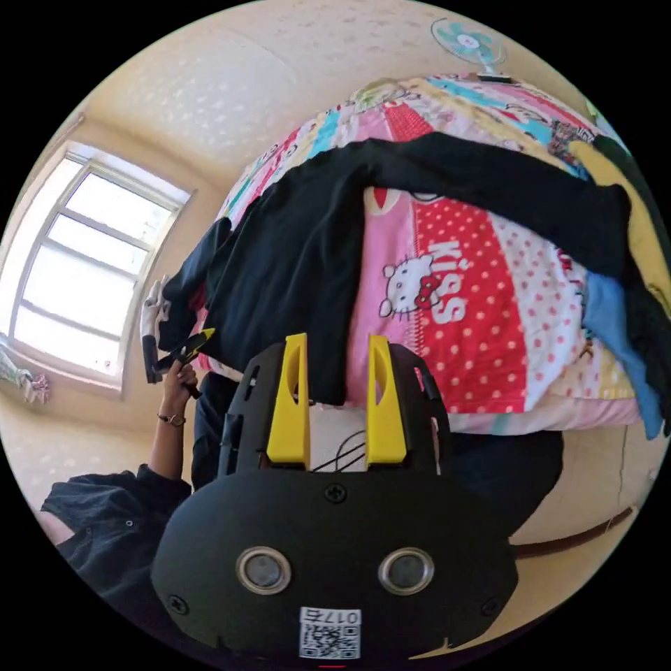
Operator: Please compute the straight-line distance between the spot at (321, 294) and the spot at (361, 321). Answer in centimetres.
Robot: roughly 8.3 cm
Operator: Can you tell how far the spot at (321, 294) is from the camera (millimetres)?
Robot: 298 mm from the camera.
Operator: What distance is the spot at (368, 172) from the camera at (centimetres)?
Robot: The depth is 30.0 cm.
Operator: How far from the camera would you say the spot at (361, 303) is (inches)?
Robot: About 10.6 in.
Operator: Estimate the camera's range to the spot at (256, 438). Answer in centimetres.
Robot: Depth: 6.3 cm.
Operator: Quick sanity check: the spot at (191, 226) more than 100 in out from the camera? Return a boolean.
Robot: False
